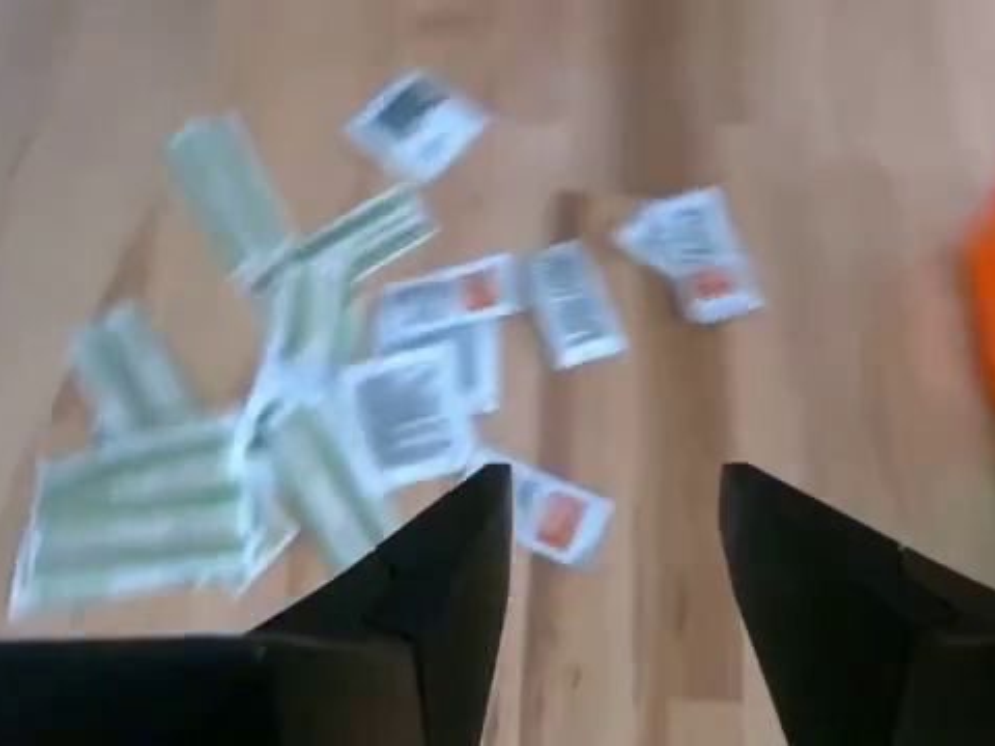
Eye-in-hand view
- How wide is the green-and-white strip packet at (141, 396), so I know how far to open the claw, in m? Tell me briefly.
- Something like 0.040 meters.
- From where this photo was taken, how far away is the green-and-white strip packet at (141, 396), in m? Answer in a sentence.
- I'd estimate 0.290 meters.
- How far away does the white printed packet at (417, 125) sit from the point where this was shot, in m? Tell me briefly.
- Around 0.345 meters.
